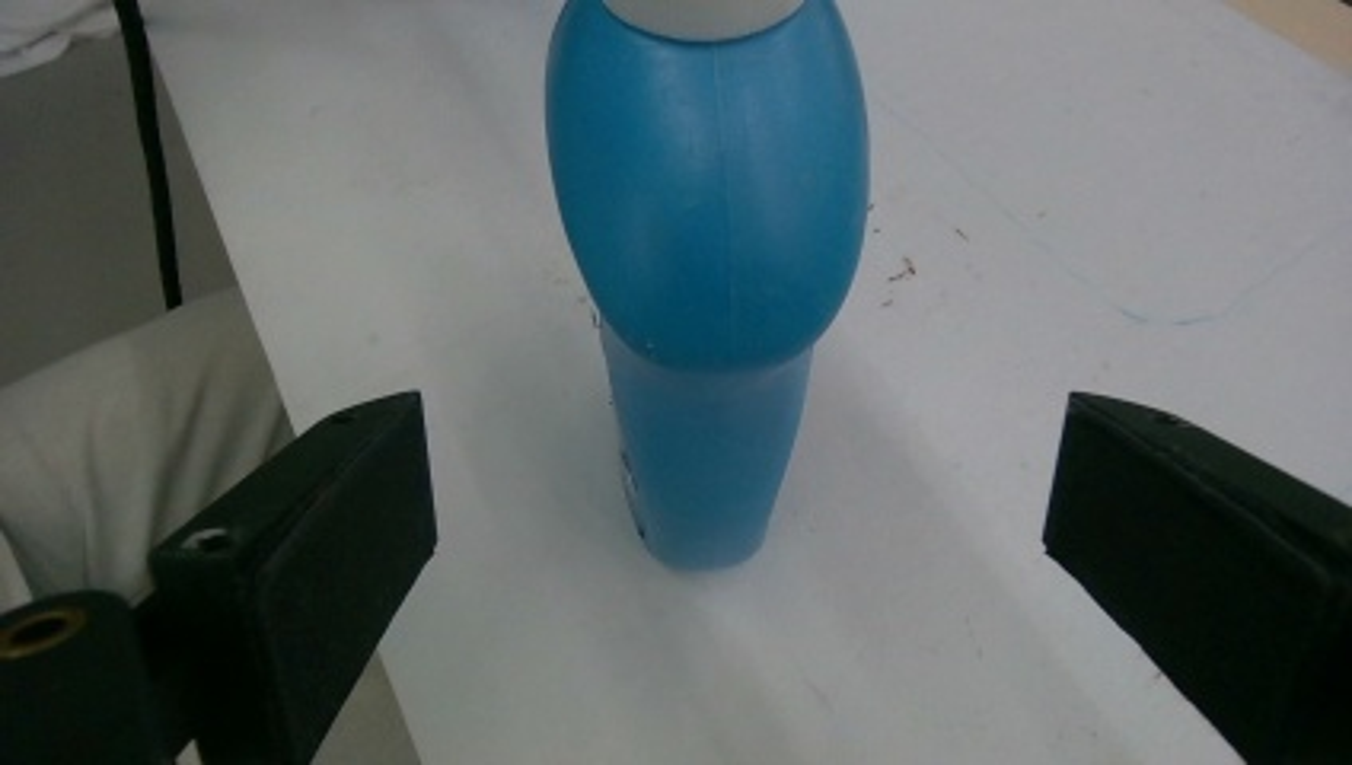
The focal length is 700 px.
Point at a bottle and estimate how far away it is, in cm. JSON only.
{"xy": [712, 288], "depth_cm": 10.1}
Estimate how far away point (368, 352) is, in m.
0.277
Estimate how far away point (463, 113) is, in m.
0.341
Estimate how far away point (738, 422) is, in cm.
13.7
